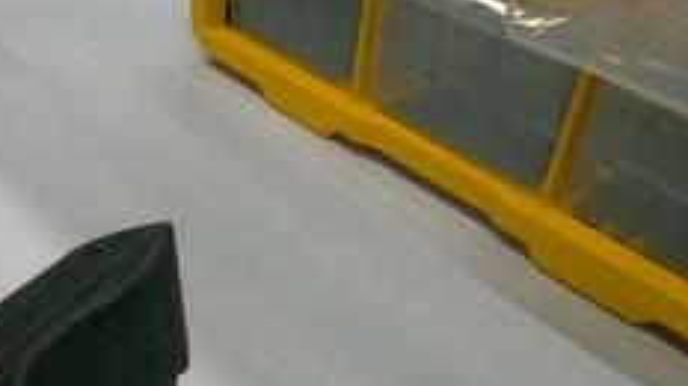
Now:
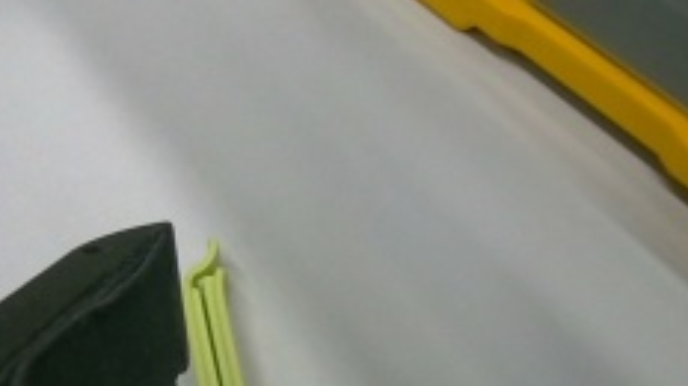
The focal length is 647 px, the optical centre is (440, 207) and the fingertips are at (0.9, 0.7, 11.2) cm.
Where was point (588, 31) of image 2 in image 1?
[427, 127]
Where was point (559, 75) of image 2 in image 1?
[406, 163]
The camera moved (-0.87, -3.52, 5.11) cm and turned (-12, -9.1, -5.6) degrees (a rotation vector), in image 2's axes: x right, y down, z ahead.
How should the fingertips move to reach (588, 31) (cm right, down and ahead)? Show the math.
In image 1: (427, 127)
Lens distortion: small
With the camera's turn undone = (427, 127) rotated by (12, 9.1, 5.6) degrees = (548, -14)
Parallax in y = -14 - 31 = -45 px
Pixels from centre = -14 - 207 = -221 px
Depth = (focal length × move down - pixels from centre × move ahead) / parallax = (647 × (-3.52) - (-221) × 5.11) / (-45) = (-2277.44 - (-1129.31)) / (-45) = -1148.13 / (-45) = 25.5 cm
Right of the camera = (x - centre x) × depth / focal length = (588 - 440) × 25.5 / 647 = 5.8 cm
Down from the camera = (y - centre y) × depth / focal length = (31 - 207) × 25.5 / 647 = -6.9 cm
From the fingertips = (right, down, depth) - fingertips = (5.8, -6.9, 25.5) - (0.9, 0.7, 11.2) = (4.9, -7.6, 14.3) cm
Would closing now pinch that exact spot? no
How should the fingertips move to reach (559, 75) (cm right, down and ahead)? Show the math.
In image 1: (406, 163)
Lens distortion: small
With the camera's turn undone = (406, 163) rotated by (12, 9.1, 5.6) degrees = (521, 24)
Parallax in y = 24 - 75 = -51 px
Pixels from centre = 24 - 207 = -183 px
Depth = (focal length × move down - pixels from centre × move ahead) / parallax = (647 × (-3.52) - (-183) × 5.11) / (-51) = (-2277.44 - (-935.13)) / (-51) = -1342.31 / (-51) = 26.3 cm
Right of the camera = (x - centre x) × depth / focal length = (559 - 440) × 26.3 / 647 = 4.8 cm
Down from the camera = (y - centre y) × depth / focal length = (75 - 207) × 26.3 / 647 = -5.4 cm
From the fingertips = (right, down, depth) - fingertips = (4.8, -5.4, 26.3) - (0.9, 0.7, 11.2) = (3.9, -6.1, 15.1) cm
Would closing now pinch that exact spot? no
